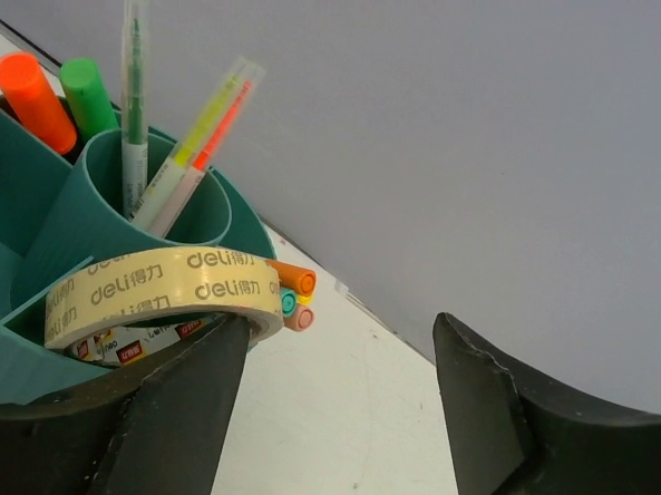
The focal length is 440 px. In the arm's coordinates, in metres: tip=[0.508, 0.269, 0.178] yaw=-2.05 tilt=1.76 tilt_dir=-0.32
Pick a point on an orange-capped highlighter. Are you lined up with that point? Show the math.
Orange-capped highlighter: pixel (33, 100)
Where the gripper would land if lowered vertically: (152, 487)
Gap right in the image ~ -0.128 m
Gap up in the image ~ 0.065 m
Image right, in the arm's axes = (cos(yaw), sin(yaw)) = (cos(-2.05), sin(-2.05)) = (-0.461, -0.887)
Image up, in the arm's axes = (-sin(yaw), cos(yaw)) = (0.887, -0.461)
Move = gap right * image right + gap up * image up = -0.128 * (-0.461, -0.887) + 0.065 * (0.887, -0.461) = (0.117, 0.084) m
Goal = tip + move = (0.508, 0.269) + (0.117, 0.084) = (0.625, 0.353) m
Length of the move = sqrt(0.117**2 + 0.084**2) = 0.144 m
Lined up (within 0.02 m)? 0.144 >= 0.02, so no
